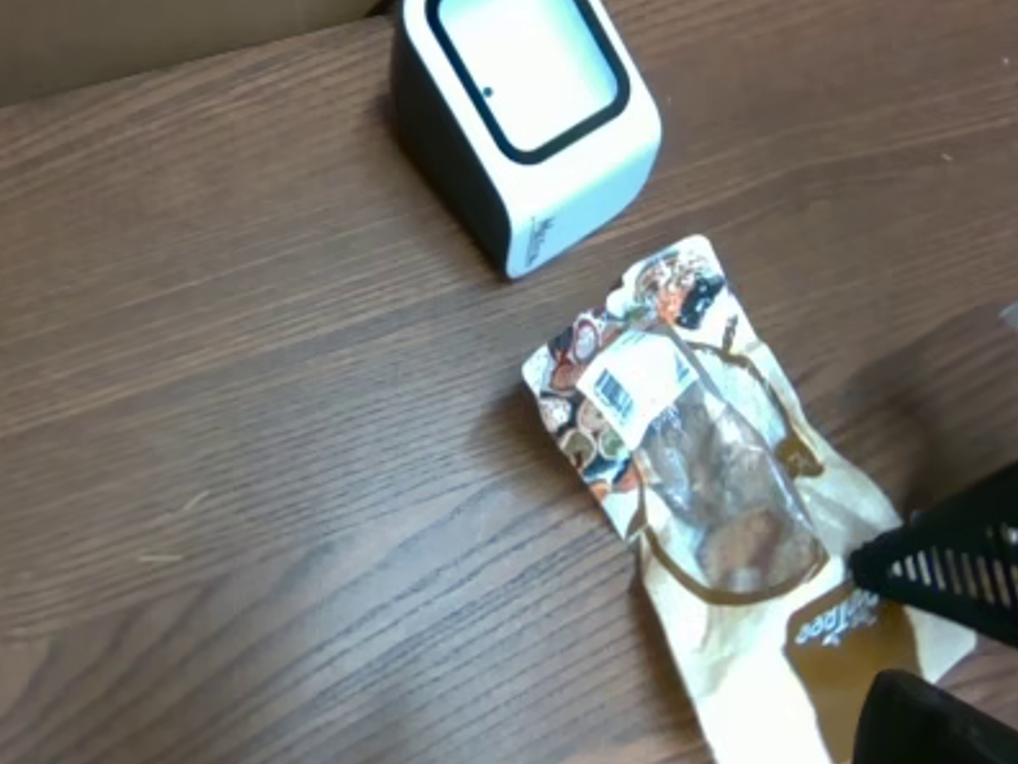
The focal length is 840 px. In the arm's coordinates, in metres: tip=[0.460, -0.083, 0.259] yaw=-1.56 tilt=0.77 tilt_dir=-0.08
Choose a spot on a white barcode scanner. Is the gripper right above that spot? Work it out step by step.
White barcode scanner: at (528, 114)
Where the gripper would land: (336, 697)
Error right in the image: about 0.070 m
Error up in the image: about 0.234 m
Image right, in the arm's axes = (cos(yaw), sin(yaw)) = (cos(-1.56), sin(-1.56)) = (0.011, -1.000)
Image up, in the arm's axes = (-sin(yaw), cos(yaw)) = (1.000, 0.011)
Move = error right * image right + error up * image up = 0.070 * (0.011, -1.000) + 0.234 * (1.000, 0.011) = (0.235, -0.067) m
Target = tip + move = (0.460, -0.083) + (0.235, -0.067) = (0.695, -0.150) m
Length of the move = sqrt(0.235^2 + (-0.067)^2) = 0.244 m
Lined up (within 0.02 m)? 0.244 >= 0.02, so no
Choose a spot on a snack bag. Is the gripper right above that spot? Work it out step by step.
Snack bag: at (739, 505)
Where the gripper would land: (336, 697)
Error right in the image: about 0.179 m
Error up in the image: about 0.085 m
Image right, in the arm's axes = (cos(yaw), sin(yaw)) = (cos(-1.56), sin(-1.56)) = (0.011, -1.000)
Image up, in the arm's axes = (-sin(yaw), cos(yaw)) = (1.000, 0.011)
Move = error right * image right + error up * image up = 0.179 * (0.011, -1.000) + 0.085 * (1.000, 0.011) = (0.087, -0.178) m
Target = tip + move = (0.460, -0.083) + (0.087, -0.178) = (0.547, -0.261) m
Length of the move = sqrt(0.087^2 + (-0.178)^2) = 0.198 m
Lined up (within 0.02 m)? 0.198 >= 0.02, so no
